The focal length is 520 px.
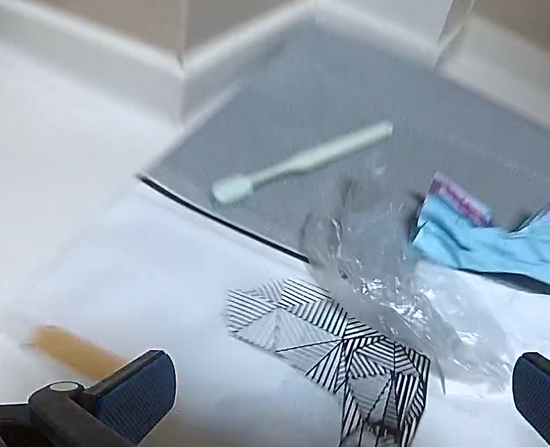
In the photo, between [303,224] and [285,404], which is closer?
[285,404]

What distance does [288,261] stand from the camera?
340 millimetres

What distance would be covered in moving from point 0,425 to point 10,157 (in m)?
0.351

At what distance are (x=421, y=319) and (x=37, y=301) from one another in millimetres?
240

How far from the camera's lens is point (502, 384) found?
11.41 inches

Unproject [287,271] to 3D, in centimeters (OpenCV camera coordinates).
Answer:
(0.8, 3.1, 33.3)

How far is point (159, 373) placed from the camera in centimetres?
13.2

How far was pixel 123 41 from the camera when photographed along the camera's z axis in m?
0.420

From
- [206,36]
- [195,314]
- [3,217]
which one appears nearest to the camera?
[195,314]

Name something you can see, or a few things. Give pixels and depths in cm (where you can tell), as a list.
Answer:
- pale green toothbrush (300, 161): 40.4 cm
- grey mat (289, 95): 46.2 cm
- black-and-white striped wrapper (352, 360): 29.0 cm
- crumpled light-blue paper (505, 245): 34.7 cm
- crumpled clear plastic film (393, 276)

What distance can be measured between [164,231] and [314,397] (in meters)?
0.148

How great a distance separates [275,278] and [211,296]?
4.4cm

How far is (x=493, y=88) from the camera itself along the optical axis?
0.601 m

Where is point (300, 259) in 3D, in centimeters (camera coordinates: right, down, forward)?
(1.7, 2.4, 34.3)

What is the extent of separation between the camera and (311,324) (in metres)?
0.305

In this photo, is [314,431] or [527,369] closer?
[527,369]

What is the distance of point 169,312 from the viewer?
0.970 feet

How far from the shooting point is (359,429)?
254 mm
